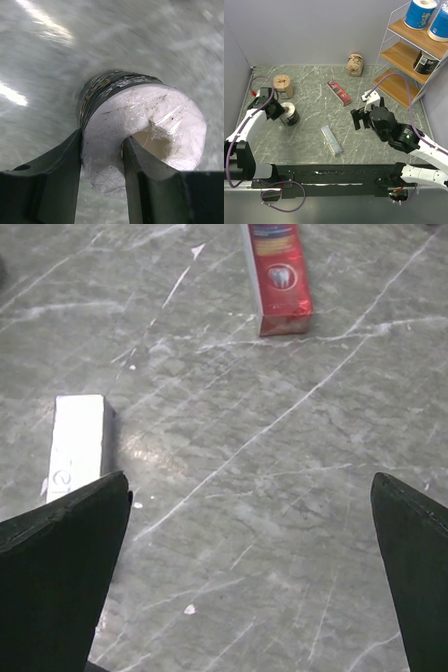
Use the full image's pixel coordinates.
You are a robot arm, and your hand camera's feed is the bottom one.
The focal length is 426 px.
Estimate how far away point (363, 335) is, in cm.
48.2
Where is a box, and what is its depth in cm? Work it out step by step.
Pixel: (276, 256)
Edge pixels: (249, 257), (301, 248)
Size in the image = sqrt((301 - 249)**2 + (257 - 248)**2) = 53 px
Physical size ~ 5.8 cm
Distance = focal length * physical size / size in the image = 426 * 5.8 / 53 = 46.6 cm
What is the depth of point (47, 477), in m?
0.398
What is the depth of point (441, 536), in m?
0.090
